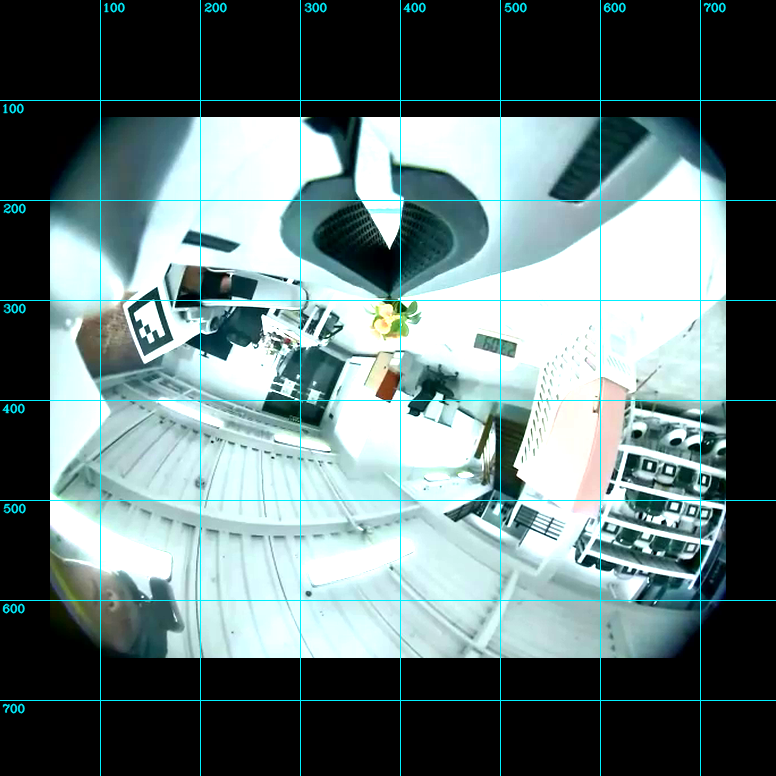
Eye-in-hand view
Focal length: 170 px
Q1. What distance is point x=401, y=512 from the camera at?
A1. 260 cm.

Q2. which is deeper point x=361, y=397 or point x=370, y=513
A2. Point x=361, y=397.

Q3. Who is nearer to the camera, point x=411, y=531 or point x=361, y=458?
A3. Point x=411, y=531.

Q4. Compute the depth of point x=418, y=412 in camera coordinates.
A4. 355 cm.

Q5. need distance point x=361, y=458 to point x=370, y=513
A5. 126 cm.

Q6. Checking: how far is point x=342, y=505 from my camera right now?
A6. 235 cm.

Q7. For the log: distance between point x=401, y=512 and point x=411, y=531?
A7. 38 cm.

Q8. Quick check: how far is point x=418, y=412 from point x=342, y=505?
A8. 224 cm.

